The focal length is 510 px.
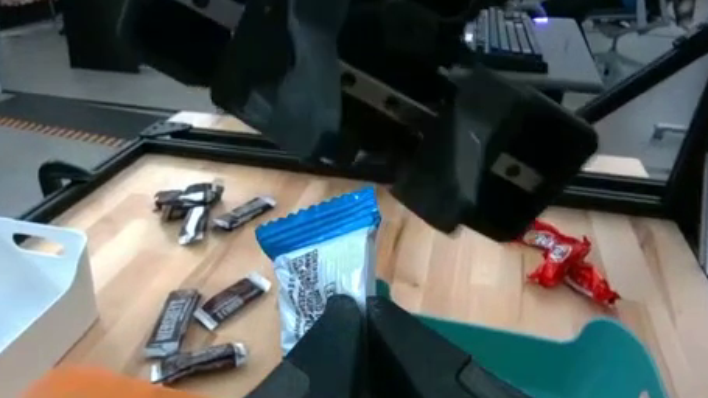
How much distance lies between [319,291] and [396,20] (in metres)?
0.123

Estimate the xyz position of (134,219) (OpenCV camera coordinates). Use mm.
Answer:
(-265, 25, 588)

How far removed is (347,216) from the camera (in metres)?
0.124

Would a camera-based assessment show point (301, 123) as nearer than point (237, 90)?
Yes

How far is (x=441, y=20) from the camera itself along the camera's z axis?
0.203m

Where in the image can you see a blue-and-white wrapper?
[321, 261]

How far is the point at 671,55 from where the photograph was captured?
55.6cm

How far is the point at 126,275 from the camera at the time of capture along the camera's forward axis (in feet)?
1.625

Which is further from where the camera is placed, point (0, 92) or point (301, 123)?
point (0, 92)

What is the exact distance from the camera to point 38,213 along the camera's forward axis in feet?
1.850

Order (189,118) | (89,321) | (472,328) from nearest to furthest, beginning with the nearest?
1. (472,328)
2. (89,321)
3. (189,118)

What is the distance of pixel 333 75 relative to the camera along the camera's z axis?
14.9 centimetres

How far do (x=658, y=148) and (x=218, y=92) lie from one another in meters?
3.361

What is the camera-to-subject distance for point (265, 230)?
0.130 m

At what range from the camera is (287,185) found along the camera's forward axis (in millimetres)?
677

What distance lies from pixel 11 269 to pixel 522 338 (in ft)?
1.498

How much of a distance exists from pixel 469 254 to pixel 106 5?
431.9 centimetres

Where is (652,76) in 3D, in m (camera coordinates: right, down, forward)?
(0.316, -0.129, 0.565)
